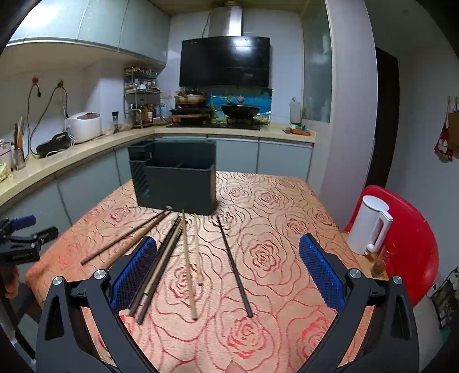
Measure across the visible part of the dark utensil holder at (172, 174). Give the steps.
Real span ≈ 17.0 cm
Opposite edges: (171, 140), (171, 210)
Span in the image = 210 - 140 = 70 px
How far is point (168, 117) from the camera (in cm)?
152.8
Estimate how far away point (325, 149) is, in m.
0.907
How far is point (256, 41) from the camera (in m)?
1.184
